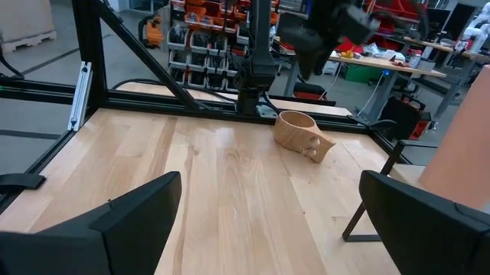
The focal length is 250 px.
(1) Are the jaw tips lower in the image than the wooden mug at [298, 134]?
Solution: Yes.
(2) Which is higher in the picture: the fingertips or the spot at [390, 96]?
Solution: The spot at [390, 96].
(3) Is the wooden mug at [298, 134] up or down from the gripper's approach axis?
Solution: Down.
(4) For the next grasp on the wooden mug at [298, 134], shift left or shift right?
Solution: Right!
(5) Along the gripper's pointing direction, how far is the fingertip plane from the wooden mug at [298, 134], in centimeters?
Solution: Roughly 41.1 cm.
